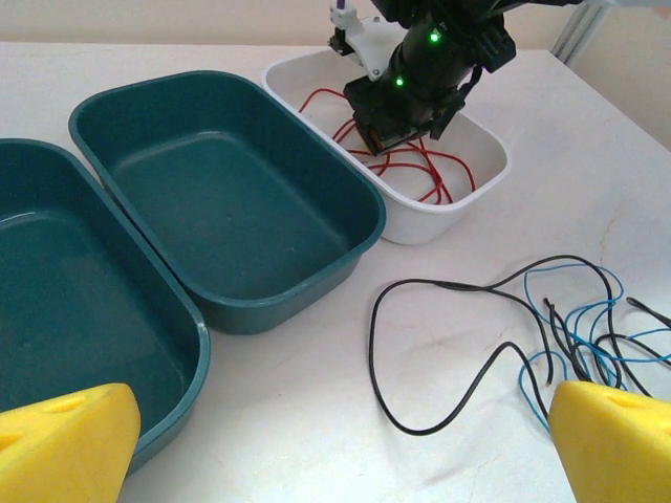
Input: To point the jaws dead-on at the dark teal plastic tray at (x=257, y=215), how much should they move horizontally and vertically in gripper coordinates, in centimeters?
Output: Left by 7.4 cm, down by 5.9 cm
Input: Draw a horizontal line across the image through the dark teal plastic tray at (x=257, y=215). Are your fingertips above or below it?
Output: Below
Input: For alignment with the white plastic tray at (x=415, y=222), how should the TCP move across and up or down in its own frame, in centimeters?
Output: Right by 6.3 cm, down by 5.5 cm
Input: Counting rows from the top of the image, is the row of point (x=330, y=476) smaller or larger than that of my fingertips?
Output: Larger
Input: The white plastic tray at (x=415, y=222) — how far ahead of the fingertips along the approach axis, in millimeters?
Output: 250 mm
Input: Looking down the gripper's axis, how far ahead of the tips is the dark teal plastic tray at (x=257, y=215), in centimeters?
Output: 27.5 cm
